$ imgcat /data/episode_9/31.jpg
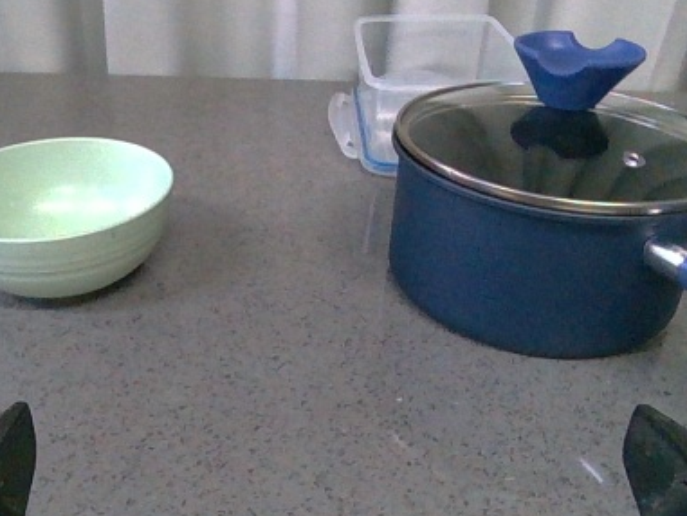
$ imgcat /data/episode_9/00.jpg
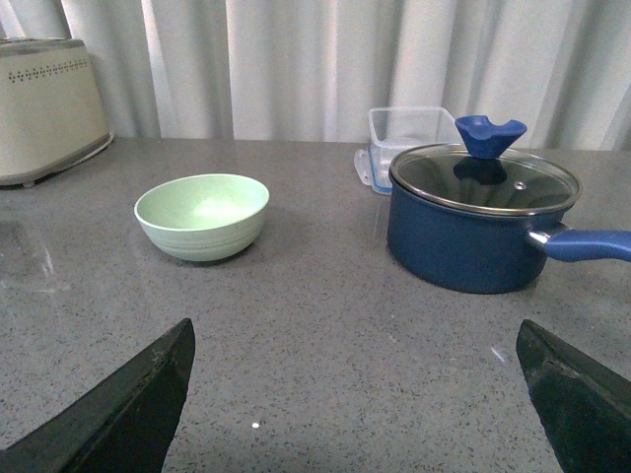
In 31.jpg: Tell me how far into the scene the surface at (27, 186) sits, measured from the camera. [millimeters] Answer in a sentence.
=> In camera coordinates, the surface at (27, 186) has a depth of 424 mm.
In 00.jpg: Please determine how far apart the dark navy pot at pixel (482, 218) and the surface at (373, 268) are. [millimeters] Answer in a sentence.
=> The distance separating the dark navy pot at pixel (482, 218) and the surface at (373, 268) is roughly 121 mm.
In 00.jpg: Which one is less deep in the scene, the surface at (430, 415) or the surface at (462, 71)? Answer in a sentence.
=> Comparing the surface at (430, 415) with the surface at (462, 71), the nearer to the camera is the surface at (430, 415).
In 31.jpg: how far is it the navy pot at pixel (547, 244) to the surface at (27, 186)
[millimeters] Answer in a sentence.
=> A straight line from the navy pot at pixel (547, 244) to the surface at (27, 186) would be 301 mm long.
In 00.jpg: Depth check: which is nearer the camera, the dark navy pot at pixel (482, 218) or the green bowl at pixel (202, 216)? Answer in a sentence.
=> Comparing how far the dark navy pot at pixel (482, 218) and the green bowl at pixel (202, 216) are from the camera, the nearer is the dark navy pot.
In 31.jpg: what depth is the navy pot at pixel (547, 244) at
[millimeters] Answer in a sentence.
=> Looking through the camera, the navy pot at pixel (547, 244) is about 336 mm away.
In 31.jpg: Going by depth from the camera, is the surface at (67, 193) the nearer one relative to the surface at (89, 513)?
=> No
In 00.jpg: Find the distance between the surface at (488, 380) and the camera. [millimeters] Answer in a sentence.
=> Looking through the camera, the surface at (488, 380) is about 276 mm away.
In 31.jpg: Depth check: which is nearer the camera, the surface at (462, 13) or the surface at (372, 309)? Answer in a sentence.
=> In the comparison between the surface at (462, 13) and the surface at (372, 309), the closer to the camera is the surface at (372, 309).
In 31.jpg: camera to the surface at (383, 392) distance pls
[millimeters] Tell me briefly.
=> The depth at the surface at (383, 392) is 341 mm.
